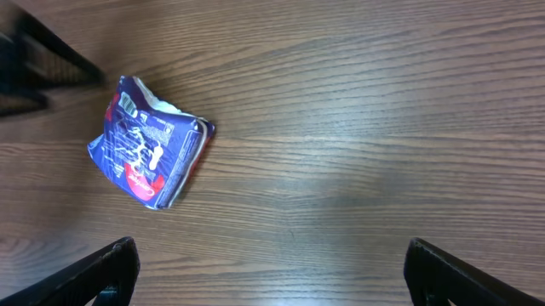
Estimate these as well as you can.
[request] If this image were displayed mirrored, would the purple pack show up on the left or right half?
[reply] right
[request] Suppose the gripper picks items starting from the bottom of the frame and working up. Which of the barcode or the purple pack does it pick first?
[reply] the purple pack
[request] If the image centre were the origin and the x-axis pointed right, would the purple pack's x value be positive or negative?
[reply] negative
